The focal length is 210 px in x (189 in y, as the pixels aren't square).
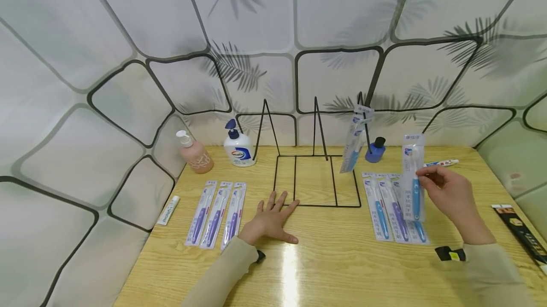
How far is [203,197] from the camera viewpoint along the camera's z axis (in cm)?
64.8

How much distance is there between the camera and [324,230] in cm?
54.6

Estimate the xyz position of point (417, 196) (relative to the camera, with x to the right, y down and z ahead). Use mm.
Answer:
(326, 110, 463)

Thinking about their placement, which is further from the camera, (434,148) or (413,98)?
(434,148)

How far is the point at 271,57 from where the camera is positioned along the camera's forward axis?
1.543ft

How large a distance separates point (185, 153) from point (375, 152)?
59.6cm

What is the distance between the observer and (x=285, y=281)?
47.6 cm

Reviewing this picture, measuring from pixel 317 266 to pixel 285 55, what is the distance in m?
0.553

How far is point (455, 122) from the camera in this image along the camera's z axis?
60.2 cm

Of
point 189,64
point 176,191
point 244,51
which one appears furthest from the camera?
point 176,191

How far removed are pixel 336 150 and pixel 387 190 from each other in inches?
8.30

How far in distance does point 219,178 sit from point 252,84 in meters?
0.359

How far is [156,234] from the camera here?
582 mm

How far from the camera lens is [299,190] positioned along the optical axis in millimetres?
633

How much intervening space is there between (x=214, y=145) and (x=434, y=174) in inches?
26.72

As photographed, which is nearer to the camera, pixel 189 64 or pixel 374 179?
pixel 189 64

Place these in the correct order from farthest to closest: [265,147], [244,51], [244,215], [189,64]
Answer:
[265,147] > [244,215] > [189,64] > [244,51]

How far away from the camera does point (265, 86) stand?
0.536 m

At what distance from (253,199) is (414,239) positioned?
1.419 feet

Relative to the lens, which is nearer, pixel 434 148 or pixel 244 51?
pixel 244 51

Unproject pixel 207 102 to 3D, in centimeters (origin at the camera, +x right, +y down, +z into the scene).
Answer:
(-19.8, -16.9, 61.9)

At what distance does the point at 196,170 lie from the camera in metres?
0.722

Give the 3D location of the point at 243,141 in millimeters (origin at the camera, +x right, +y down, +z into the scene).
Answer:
(-93, -42, 654)
